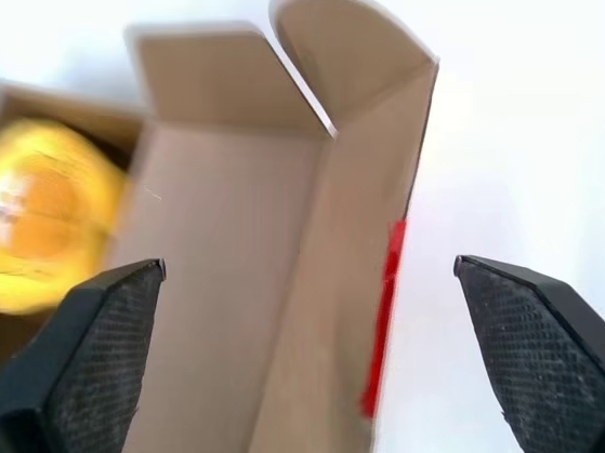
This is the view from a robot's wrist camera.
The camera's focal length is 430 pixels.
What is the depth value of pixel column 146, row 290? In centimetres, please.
around 9.0 centimetres

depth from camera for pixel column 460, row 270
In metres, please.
around 0.103 metres

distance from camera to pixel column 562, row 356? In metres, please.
around 0.066 metres

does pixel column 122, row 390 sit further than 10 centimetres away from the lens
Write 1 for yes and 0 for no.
0

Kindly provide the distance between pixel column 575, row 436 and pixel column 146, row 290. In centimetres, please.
around 8.0 centimetres

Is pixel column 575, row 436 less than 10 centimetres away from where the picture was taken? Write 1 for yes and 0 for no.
1

